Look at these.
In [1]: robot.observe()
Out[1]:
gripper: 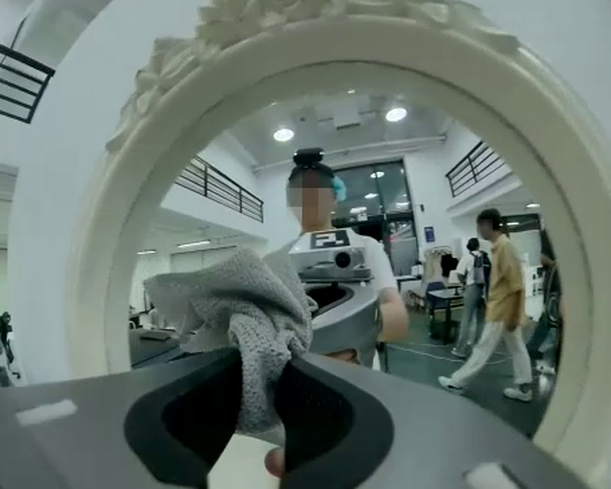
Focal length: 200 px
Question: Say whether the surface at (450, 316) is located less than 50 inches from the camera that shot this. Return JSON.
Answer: {"result": false}

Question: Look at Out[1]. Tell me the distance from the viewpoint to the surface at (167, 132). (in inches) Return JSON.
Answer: {"result_in": 5.1}

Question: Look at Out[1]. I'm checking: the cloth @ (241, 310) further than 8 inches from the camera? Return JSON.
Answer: {"result": false}

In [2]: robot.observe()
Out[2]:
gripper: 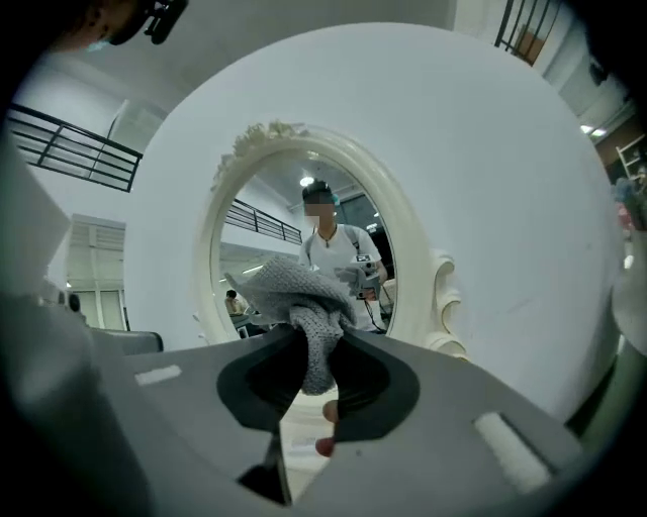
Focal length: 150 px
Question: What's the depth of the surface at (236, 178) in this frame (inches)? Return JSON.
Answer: {"result_in": 14.3}

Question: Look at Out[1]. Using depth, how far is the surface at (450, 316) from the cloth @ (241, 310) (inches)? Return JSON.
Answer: {"result_in": 163.0}

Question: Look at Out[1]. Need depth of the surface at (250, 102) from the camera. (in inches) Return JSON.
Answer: {"result_in": 5.7}

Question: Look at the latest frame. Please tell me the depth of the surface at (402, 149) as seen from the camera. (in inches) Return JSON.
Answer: {"result_in": 9.1}

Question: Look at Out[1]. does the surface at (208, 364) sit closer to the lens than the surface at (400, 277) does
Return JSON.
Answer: {"result": true}

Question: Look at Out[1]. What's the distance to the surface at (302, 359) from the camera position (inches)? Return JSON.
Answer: {"result_in": 3.6}

